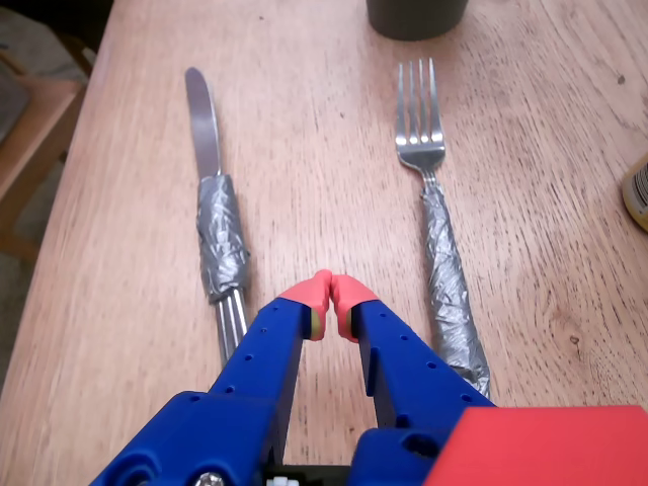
distance from camera to the spot at (x=411, y=170) - 34.6 centimeters
